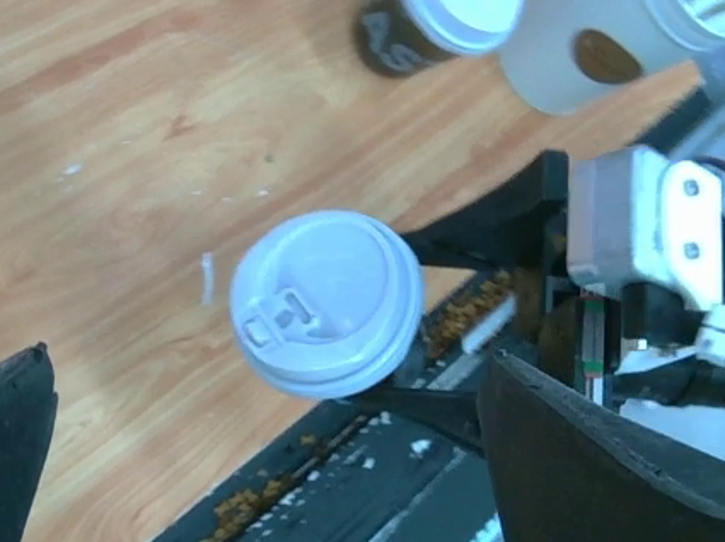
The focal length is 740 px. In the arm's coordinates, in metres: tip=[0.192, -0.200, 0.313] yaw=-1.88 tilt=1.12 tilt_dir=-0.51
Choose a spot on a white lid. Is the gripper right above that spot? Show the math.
White lid: pixel (326, 290)
Where the gripper would land: (59, 395)
Offset right in the picture: about 0.093 m
Offset up in the picture: about 0.045 m
Picture right, in the arm's axes = (cos(yaw), sin(yaw)) = (cos(-1.88), sin(-1.88)) = (-0.304, -0.953)
Picture up, in the arm's axes = (-sin(yaw), cos(yaw)) = (0.953, -0.304)
Move = offset right * picture right + offset up * picture up = 0.093 * (-0.304, -0.953) + 0.045 * (0.953, -0.304) = (0.015, -0.102) m
New position = tip + move = (0.192, -0.200) + (0.015, -0.102) = (0.207, -0.302) m
Distance to move = sqrt(0.015^2 + (-0.102)^2) = 0.103 m
Lined up (within 0.02 m)? 0.103 >= 0.02, so no
